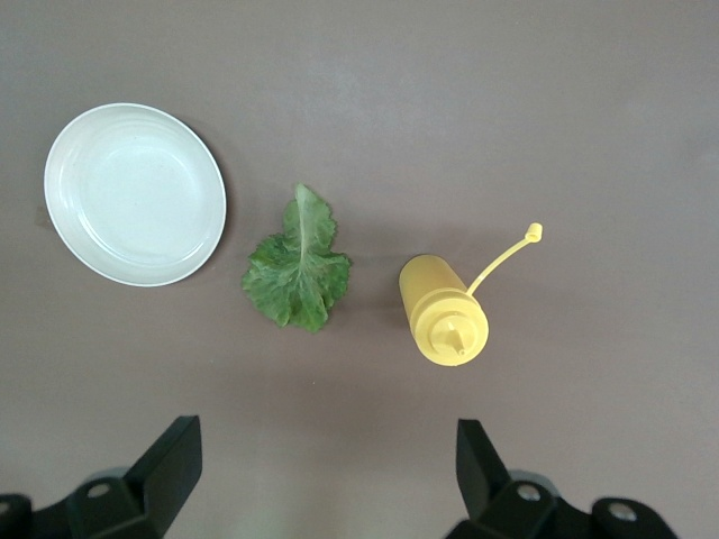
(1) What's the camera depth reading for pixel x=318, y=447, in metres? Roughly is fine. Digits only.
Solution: 0.58
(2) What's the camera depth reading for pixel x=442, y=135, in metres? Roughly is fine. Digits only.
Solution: 0.48
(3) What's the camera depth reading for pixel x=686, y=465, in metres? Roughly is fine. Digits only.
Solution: 0.58
